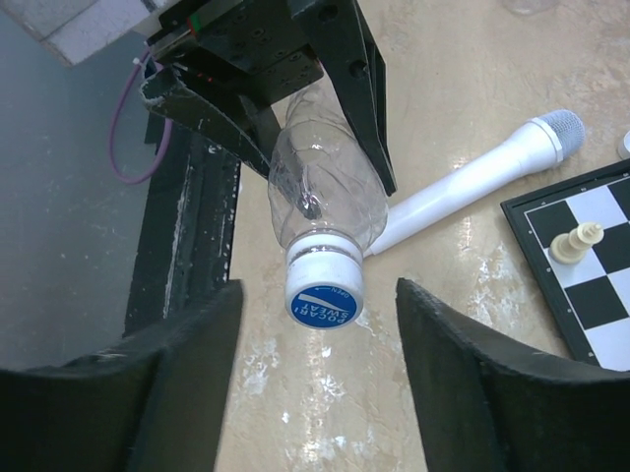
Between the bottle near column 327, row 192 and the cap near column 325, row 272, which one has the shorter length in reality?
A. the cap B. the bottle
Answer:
A
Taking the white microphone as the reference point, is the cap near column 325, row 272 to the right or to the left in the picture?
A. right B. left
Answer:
B
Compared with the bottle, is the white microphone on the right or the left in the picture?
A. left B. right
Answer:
B
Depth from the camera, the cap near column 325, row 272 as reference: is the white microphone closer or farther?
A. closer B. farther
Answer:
B
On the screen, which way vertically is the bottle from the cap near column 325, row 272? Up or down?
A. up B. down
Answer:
A
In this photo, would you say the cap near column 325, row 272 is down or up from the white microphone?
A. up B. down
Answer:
B
